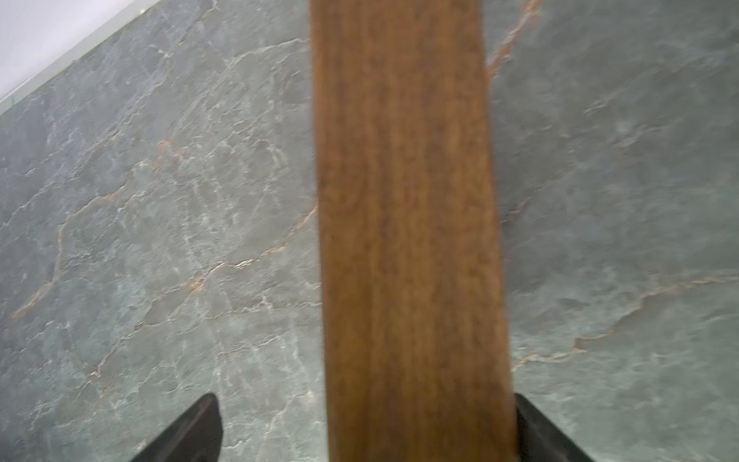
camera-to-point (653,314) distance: 13.1 centimetres.
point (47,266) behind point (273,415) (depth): 8.4 centimetres.
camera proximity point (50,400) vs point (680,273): Point (680,273).
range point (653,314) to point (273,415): 19.5 centimetres.
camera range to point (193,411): 8.3 centimetres.
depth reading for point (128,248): 23.5 centimetres.
